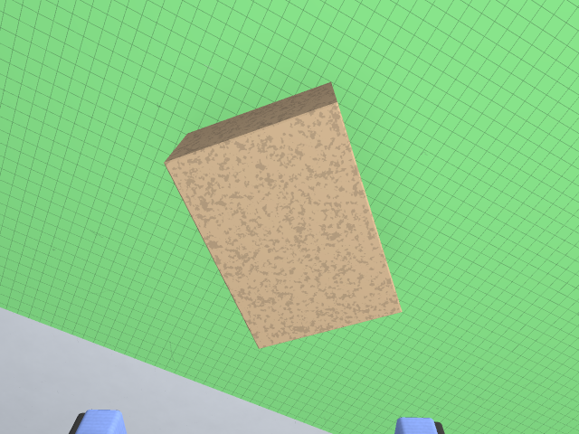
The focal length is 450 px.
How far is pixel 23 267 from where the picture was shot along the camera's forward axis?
316 millimetres

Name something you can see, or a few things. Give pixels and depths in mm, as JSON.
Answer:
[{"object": "box", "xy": [287, 218], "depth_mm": 233}]

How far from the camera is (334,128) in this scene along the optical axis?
21.1 centimetres

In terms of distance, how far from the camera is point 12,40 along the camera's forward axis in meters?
0.25

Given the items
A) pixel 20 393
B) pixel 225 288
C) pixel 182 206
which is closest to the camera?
pixel 182 206

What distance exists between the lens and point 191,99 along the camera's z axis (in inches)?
10.20

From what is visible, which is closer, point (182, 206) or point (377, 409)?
point (182, 206)

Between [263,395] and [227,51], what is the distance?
0.880ft

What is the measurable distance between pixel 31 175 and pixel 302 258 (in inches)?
7.20

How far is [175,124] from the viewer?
0.27 metres

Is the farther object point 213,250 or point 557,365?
point 557,365

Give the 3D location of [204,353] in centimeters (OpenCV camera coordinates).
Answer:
(-6.6, 10.7, 34.8)

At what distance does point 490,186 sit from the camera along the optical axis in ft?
0.91

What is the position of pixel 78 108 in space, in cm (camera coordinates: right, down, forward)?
(-12.5, -6.4, 26.3)

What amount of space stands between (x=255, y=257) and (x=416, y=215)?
0.371ft

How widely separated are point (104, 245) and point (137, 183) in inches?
2.15

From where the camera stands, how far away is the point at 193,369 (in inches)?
14.02

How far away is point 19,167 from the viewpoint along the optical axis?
11.08 inches
